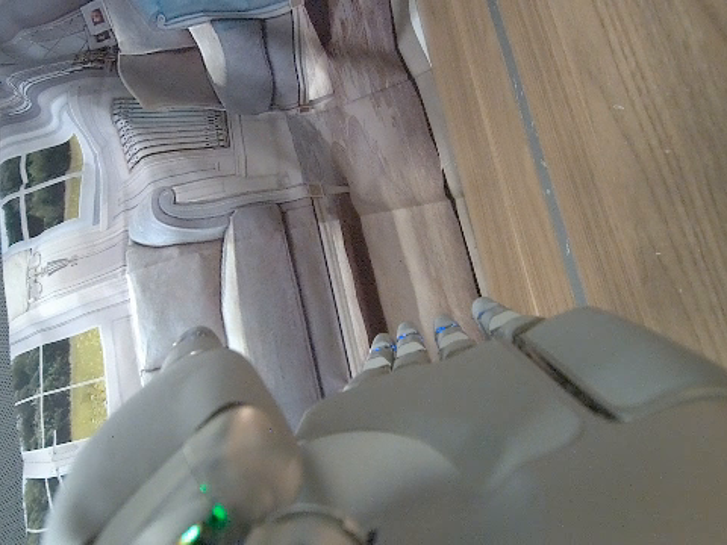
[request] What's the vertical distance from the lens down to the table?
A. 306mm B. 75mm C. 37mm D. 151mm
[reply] D
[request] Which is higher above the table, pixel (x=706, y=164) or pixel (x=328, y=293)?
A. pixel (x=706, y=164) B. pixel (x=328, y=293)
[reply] B
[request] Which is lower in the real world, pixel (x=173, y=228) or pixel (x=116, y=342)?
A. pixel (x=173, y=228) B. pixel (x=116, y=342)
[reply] A
